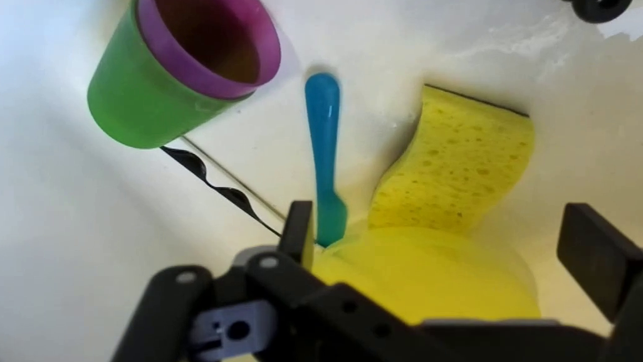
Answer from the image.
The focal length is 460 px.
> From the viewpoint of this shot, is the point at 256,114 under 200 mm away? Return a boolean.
False
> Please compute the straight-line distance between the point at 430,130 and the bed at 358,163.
There isn't a bed in this view.
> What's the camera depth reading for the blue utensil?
Around 306 mm.
